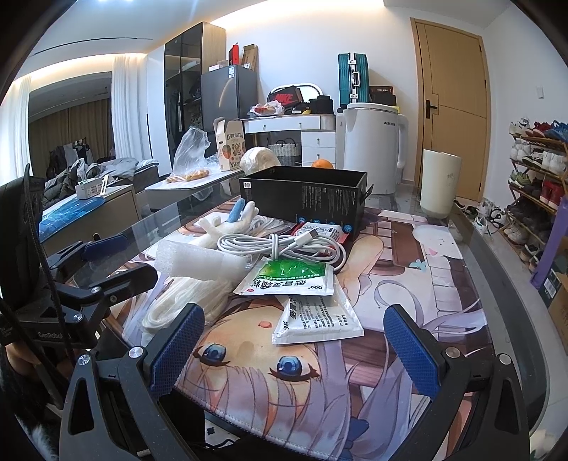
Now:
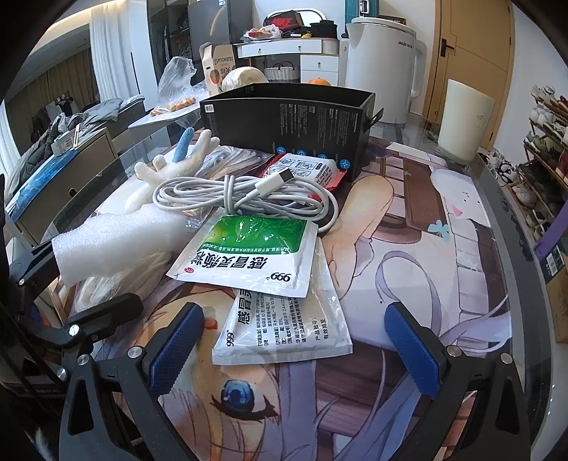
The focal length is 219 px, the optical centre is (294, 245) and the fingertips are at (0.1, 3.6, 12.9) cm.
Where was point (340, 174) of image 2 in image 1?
[345, 235]
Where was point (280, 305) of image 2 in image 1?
[315, 309]
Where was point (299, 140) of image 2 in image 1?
[315, 212]
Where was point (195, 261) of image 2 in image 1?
[254, 285]
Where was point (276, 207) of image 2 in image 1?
[305, 256]
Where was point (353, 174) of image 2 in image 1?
[354, 235]
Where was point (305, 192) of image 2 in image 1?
[325, 244]
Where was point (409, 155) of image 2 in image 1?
[396, 218]
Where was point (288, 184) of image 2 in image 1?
[315, 239]
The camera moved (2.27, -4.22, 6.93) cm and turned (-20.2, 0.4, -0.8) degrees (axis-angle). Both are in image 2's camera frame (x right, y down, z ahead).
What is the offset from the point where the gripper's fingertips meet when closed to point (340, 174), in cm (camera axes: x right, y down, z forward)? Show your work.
Same point in image 1: (345, 235)
Lens distortion: too large to triangulate
Depth by eye ~ 17.9 cm
Right of the camera ~ 4.0 cm
Down from the camera ~ -6.2 cm
Offset = (right, down, depth) - fingertips = (4.0, -6.2, 17.9) - (0.1, 3.6, 12.9) = (3.9, -9.8, 5.0) cm
Between the fingers? no
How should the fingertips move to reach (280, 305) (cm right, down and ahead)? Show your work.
Same point in image 1: (315, 309)
Lens distortion: small
With the camera's turn undone = (315, 309) rotated by (20.2, -0.4, 0.8) degrees = (312, 230)
Parallax in y = 230 - 305 = -75 px
Pixels from centre = 230 - 245 = -15 px
Depth = (focal length * move down - pixels from centre * move ahead) / parallax = (219 * (-4.22) - (-15) * 6.93) / (-75) = (-924.18 - (-103.95)) / (-75) = -820.23 / (-75) = 10.9 cm
Right of the camera = (x - centre x) * depth / focal length = (280 - 294) * 10.9 / 219 = -0.7 cm
Down from the camera = (y - centre y) * depth / focal length = (305 - 245) * 10.9 / 219 = 3.0 cm
Offset = (right, down, depth) - fingertips = (-0.7, 3.0, 10.9) - (0.1, 3.6, 12.9) = (-0.8, -0.6, -2.0) cm
Between the fingers? maybe
